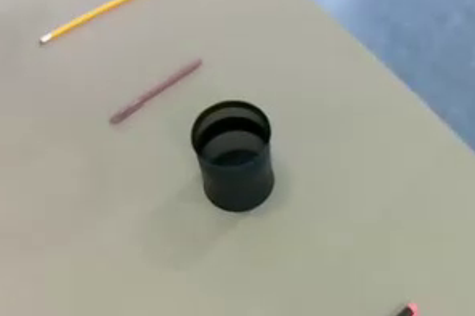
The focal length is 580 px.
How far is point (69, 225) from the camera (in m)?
0.644
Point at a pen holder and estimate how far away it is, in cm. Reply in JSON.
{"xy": [231, 130], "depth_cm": 62.7}
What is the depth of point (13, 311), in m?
0.601
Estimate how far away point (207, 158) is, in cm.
62.1
